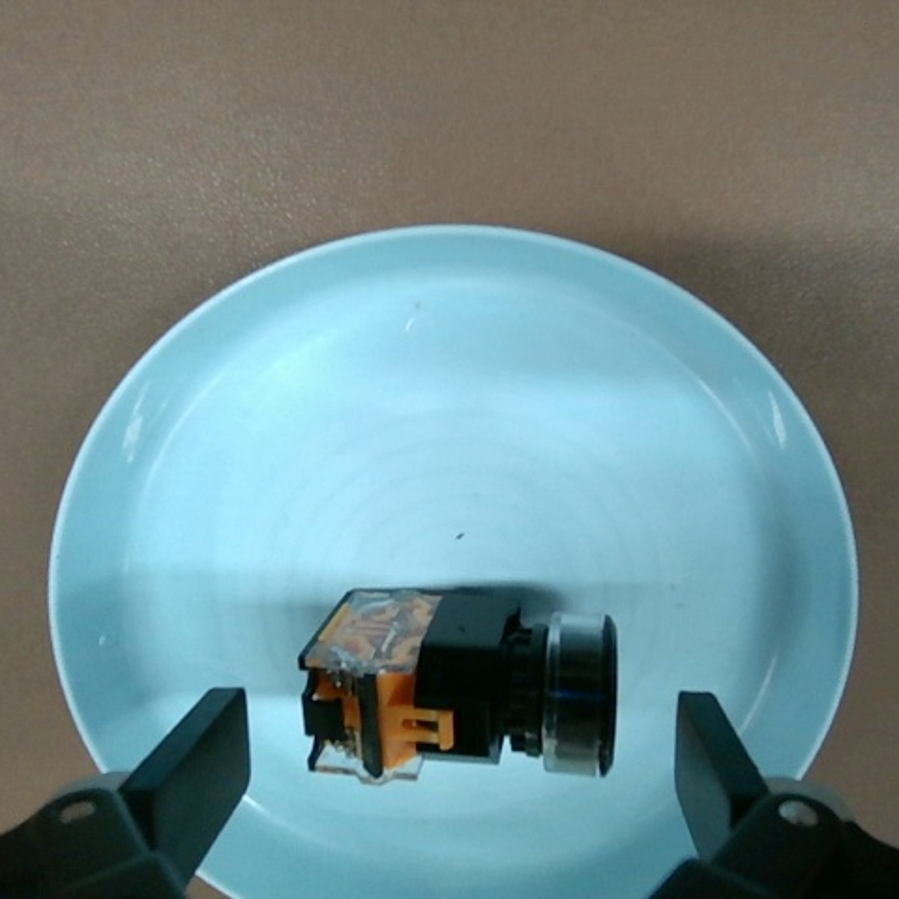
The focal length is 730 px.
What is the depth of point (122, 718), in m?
0.177
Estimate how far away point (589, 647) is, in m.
0.156
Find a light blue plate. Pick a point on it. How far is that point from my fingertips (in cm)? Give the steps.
Where the fingertips would meet: pixel (462, 732), depth ≈ 16.4 cm
Light blue plate: pixel (412, 407), depth ≈ 17.0 cm
Forward = object depth - fingertip depth = 17.0 - 16.4 = 0.6 cm
Right of the fingertips ≈ -1.2 cm
Down from the fingertips ≈ -7.4 cm
Total distance = sqrt(forward^2 + right^2 + down^2) = sqrt(0.6^2 + (-1.2)^2 + (-7.4)^2) = 7.5 cm
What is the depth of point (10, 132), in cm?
15.4
